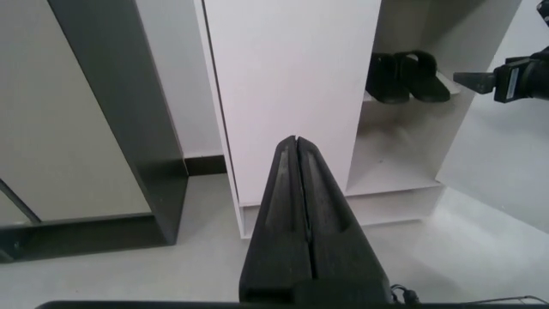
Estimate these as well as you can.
At what distance from the camera does pixel column 88, row 69 appear in mm?
Its depth is about 363 millimeters.

From the camera's viewpoint, is pixel column 377, row 154 closer in than pixel column 250, row 160?
nope

If you measured from the camera, would pixel column 202, row 230 or pixel column 505, row 141 be closer?
Pixel column 505, row 141.

If you stretched a string from pixel column 505, row 141 straight to pixel column 41, row 186, how long would it be in mm?
Around 784 millimeters.

am i right that pixel column 443, row 207 is further from camera than pixel column 41, row 186
yep

What distance is there between pixel column 443, row 207 and pixel column 250, row 160 in mm?
Roughly 510 millimeters.

